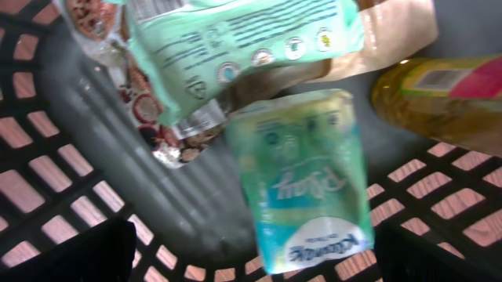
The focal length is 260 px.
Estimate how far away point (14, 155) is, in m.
0.149
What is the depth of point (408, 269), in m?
0.077
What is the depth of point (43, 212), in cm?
14.5
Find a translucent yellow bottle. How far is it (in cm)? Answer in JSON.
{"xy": [436, 96], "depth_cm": 14.4}
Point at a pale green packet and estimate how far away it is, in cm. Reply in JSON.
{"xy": [293, 133], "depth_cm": 9.8}
